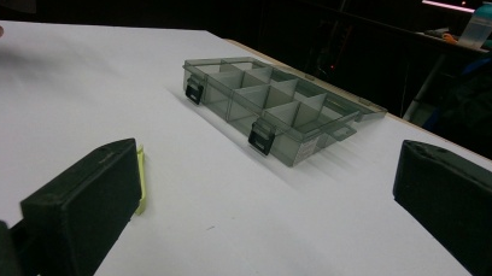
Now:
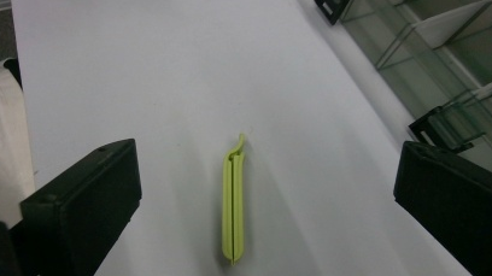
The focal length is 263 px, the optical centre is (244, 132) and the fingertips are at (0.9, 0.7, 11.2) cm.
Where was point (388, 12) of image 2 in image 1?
[233, 96]
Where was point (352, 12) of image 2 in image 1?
[209, 98]
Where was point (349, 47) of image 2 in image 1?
[210, 115]
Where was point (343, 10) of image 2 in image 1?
[201, 94]
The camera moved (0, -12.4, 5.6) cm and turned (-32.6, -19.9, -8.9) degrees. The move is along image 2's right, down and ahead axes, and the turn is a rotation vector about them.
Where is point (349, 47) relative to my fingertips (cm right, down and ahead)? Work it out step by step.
Match in image 1: (210, 115)
Lens distortion: small
Without the rotation = (210, 115) rotated by (32.6, 19.9, 8.9) degrees = (326, -63)
Parallax in y = -63 - 47 = -110 px
Pixels from centre = -63 - 132 = -195 px
Depth = (focal length * move down - pixels from centre * move ahead) / parallax = (263 * (-12.4) - (-195) * 5.6) / (-110) = (-3261.2 - (-1092)) / (-110) = -2169.2 / (-110) = 19.7 cm
Right of the camera = (x - centre x) * depth / focal length = (349 - 244) * 19.7 / 263 = 7.9 cm
Down from the camera = (y - centre y) * depth / focal length = (47 - 132) * 19.7 / 263 = -6.4 cm
Offset = (right, down, depth) - fingertips = (7.9, -6.4, 19.7) - (0.9, 0.7, 11.2) = (7.0, -7.1, 8.5) cm
Would the fingertips close on that exact spot? no
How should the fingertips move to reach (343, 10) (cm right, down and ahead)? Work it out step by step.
Match in image 1: (201, 94)
Lens distortion: small
Without the rotation = (201, 94) rotated by (32.6, 19.9, 8.9) degrees = (320, -98)
Parallax in y = -98 - 10 = -108 px
Pixels from centre = -98 - 132 = -230 px
Depth = (focal length * move down - pixels from centre * move ahead) / parallax = (263 * (-12.4) - (-230) * 5.6) / (-108) = (-3261.2 - (-1288)) / (-108) = -1973.2 / (-108) = 18.3 cm
Right of the camera = (x - centre x) * depth / focal length = (343 - 244) * 18.3 / 263 = 6.9 cm
Down from the camera = (y - centre y) * depth / focal length = (10 - 132) * 18.3 / 263 = -8.5 cm
Offset = (right, down, depth) - fingertips = (6.9, -8.5, 18.3) - (0.9, 0.7, 11.2) = (6.0, -9.2, 7.1) cm
Would the fingertips close on that exact spot? no
